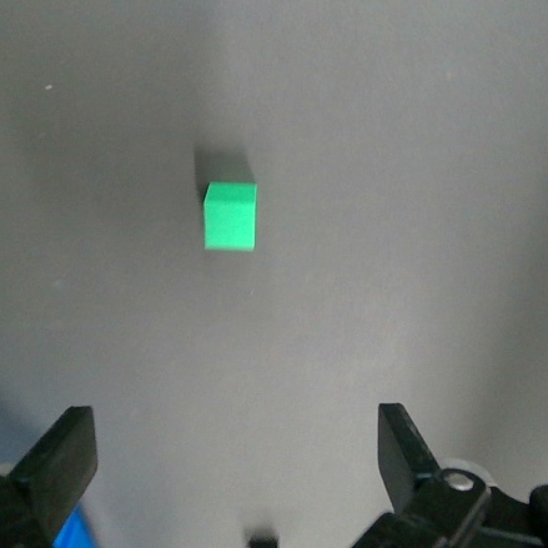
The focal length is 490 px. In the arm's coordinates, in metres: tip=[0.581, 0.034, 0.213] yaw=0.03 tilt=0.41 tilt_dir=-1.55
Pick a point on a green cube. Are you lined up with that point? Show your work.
Green cube: at (231, 216)
Going straight down, the gripper lands at: (252, 215)
Gap right in the picture: about -0.014 m
Gap up in the picture: about -0.001 m
Picture right, in the arm's axes = (cos(yaw), sin(yaw)) = (cos(0.03), sin(0.03)) = (1.000, 0.030)
Picture up, in the arm's axes = (-sin(yaw), cos(yaw)) = (-0.030, 1.000)
Move = gap right * picture right + gap up * picture up = -0.014 * (1.000, 0.030) + (-0.001) * (-0.030, 1.000) = (-0.014, -0.001) m
Target = tip + move = (0.581, 0.034) + (-0.014, -0.001) = (0.567, 0.033) m
Length of the move = sqrt((-0.014)^2 + (-0.001)^2) = 0.014 m
Lined up (within 0.02 m)? 0.014 < 0.02, so yes
